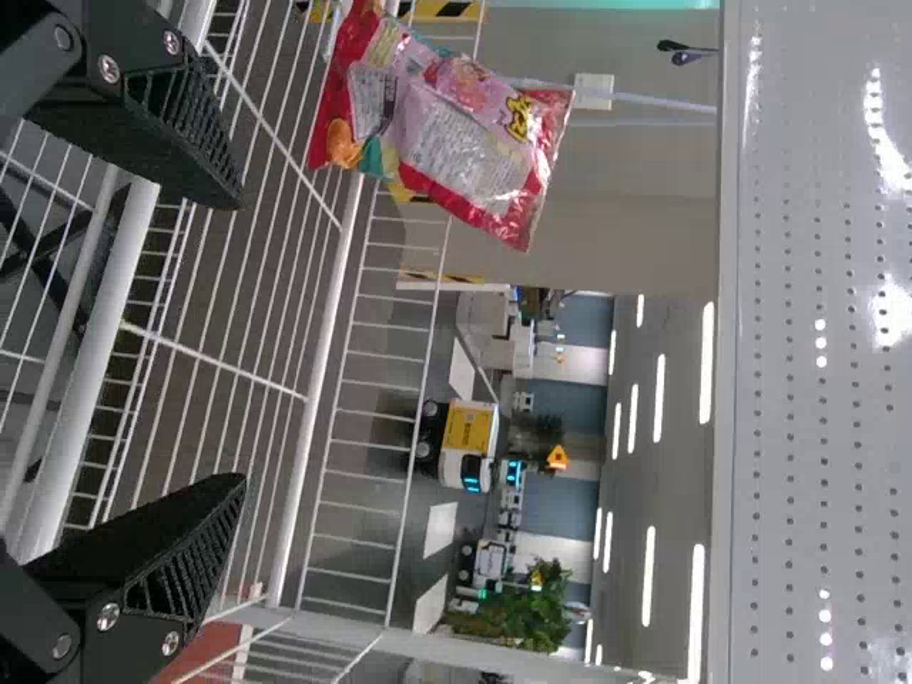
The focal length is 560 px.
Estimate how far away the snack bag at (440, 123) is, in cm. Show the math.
True size: about 21.0 cm
Endpoints: (326, 79), (551, 167)
Apparent size = sqrt((551 - 326)^2 + (167 - 79)^2) = 242 px
Depth = focal length * true size / apparent size = 560 * 21.0 / 242 = 48.6 cm
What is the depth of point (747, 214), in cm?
49.5
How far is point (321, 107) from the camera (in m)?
0.467
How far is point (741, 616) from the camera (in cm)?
41.8
